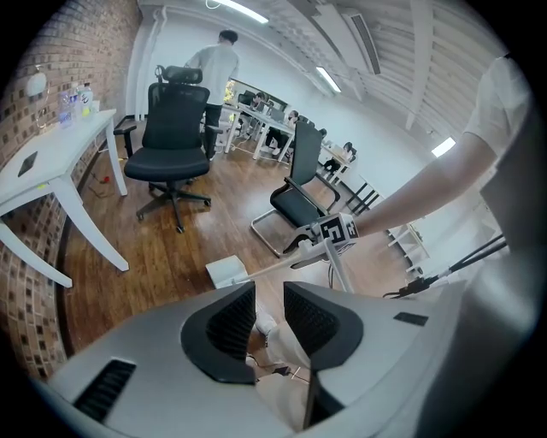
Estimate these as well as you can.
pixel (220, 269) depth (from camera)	33 inches.
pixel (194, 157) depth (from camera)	29 inches.
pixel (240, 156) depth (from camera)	87 inches.
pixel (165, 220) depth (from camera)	35 inches.
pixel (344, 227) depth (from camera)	9 inches.
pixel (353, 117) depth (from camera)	124 inches.
